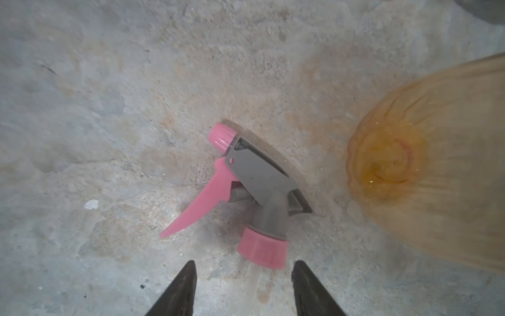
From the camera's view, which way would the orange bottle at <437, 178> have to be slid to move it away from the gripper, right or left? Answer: right
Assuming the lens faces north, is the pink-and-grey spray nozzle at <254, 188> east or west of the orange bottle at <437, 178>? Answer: west
